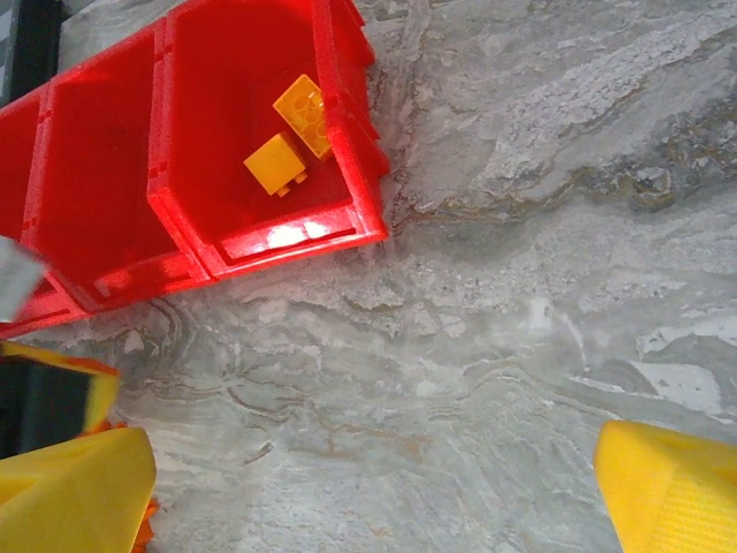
Operator: At what distance from the camera does the spot at pixel (660, 461) appear?
Robot: 7.5 cm.
Operator: Verify: the spot at pixel (622, 226) has smaller depth from the camera than the spot at pixel (189, 138).
Robot: Yes.
Operator: What's the distance from my viewpoint to the spot at pixel (27, 21)?
Robot: 49.0 cm.
Operator: What's the camera depth reading for the spot at pixel (425, 226)?
Robot: 27.5 cm.
Operator: Find the depth of the spot at pixel (177, 171).
Robot: 26.5 cm.
